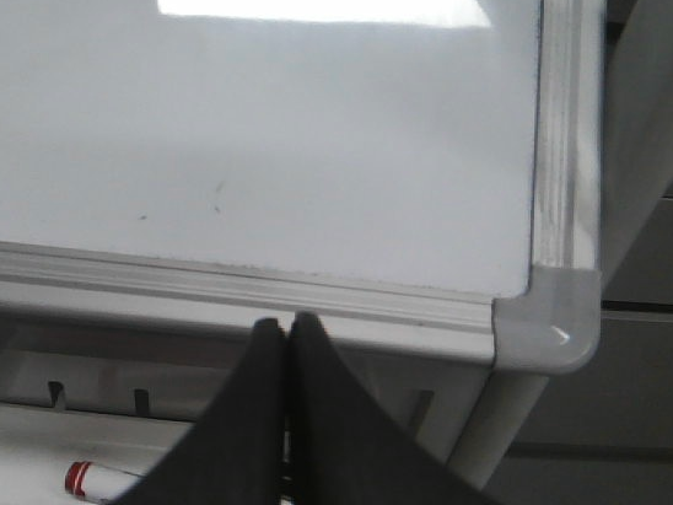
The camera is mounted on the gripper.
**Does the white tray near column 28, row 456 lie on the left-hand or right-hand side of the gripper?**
left

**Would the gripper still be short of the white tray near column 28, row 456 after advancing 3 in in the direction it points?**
yes

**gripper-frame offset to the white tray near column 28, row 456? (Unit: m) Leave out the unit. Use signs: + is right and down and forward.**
(-0.125, 0.150, 0.134)

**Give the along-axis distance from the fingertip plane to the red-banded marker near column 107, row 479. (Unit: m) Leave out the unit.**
0.124

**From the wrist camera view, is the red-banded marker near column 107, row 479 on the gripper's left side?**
yes

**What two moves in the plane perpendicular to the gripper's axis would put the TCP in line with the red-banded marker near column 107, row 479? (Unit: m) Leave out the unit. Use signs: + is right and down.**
(-0.085, 0.154)

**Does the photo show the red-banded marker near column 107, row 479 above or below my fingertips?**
below

